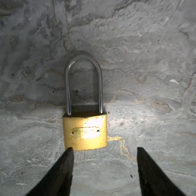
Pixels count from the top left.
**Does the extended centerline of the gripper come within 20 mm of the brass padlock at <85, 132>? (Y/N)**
N

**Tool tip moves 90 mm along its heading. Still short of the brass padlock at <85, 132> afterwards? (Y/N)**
N

